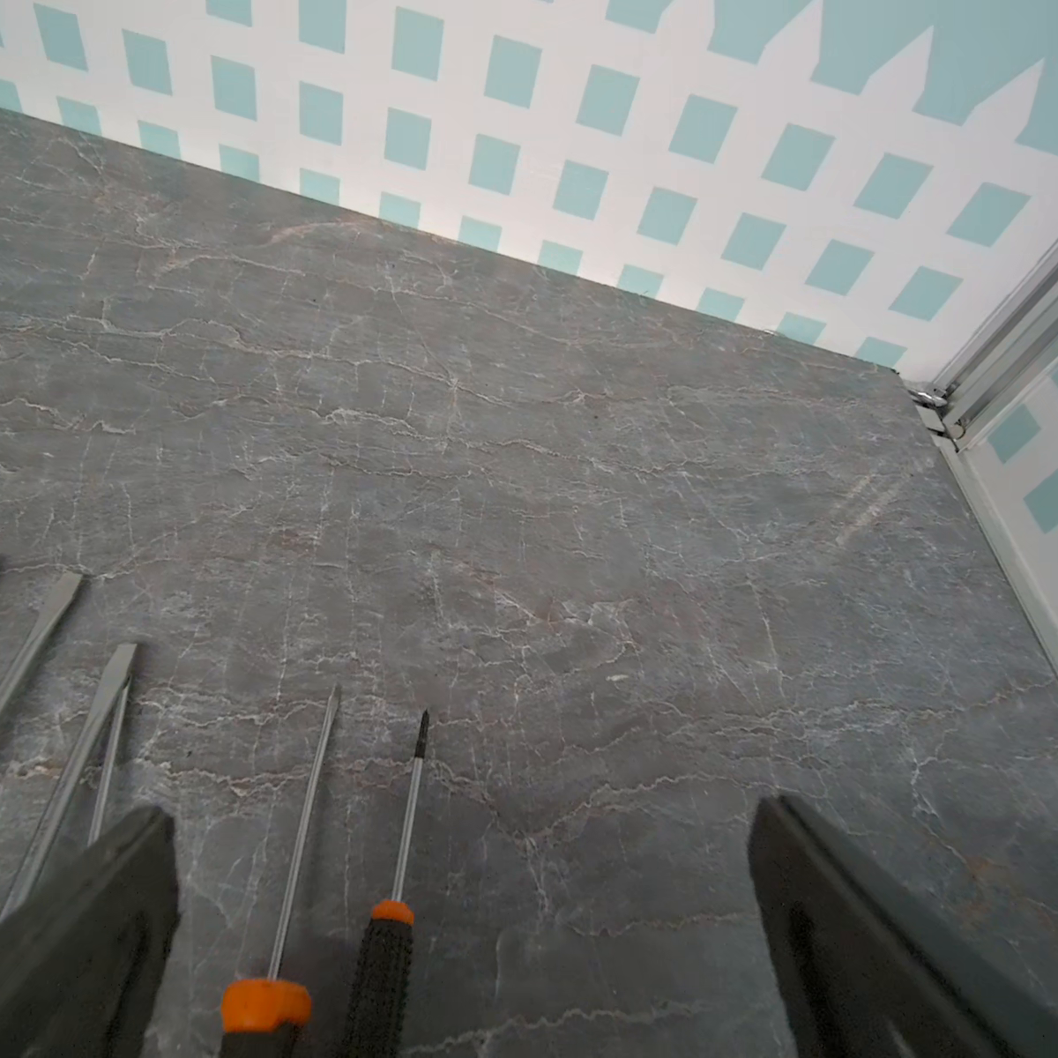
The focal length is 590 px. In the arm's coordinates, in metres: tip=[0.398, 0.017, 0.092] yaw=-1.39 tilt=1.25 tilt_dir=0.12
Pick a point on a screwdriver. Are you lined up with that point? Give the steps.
Screwdriver: at (388, 942)
Going straight down, the gripper lands at: (411, 946)
Error right in the image ~ -0.006 m
Error up in the image ~ 0.000 m
Image right, in the arm's axes = (cos(yaw), sin(yaw)) = (cos(-1.39), sin(-1.39)) = (0.180, -0.984)
Image up, in the arm's axes = (-sin(yaw), cos(yaw)) = (0.984, 0.180)
Move = error right * image right + error up * image up = -0.006 * (0.180, -0.984) + 0.000 * (0.984, 0.180) = (-0.001, 0.006) m
Target = tip + move = (0.398, 0.017) + (-0.001, 0.006) = (0.397, 0.023) m
Distance to move = sqrt((-0.001)**2 + 0.006**2) = 0.006 m
Lined up (within 0.02 m)? 0.006 < 0.02, so yes
